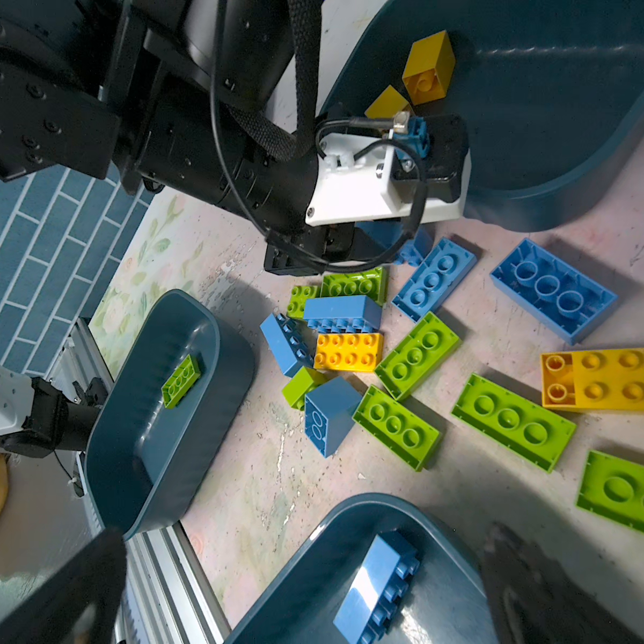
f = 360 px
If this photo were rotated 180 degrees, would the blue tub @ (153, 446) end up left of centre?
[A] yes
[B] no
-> B
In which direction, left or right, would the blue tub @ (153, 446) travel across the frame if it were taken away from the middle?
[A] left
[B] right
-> A
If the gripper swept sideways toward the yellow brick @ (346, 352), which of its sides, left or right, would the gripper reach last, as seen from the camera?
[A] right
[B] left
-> A
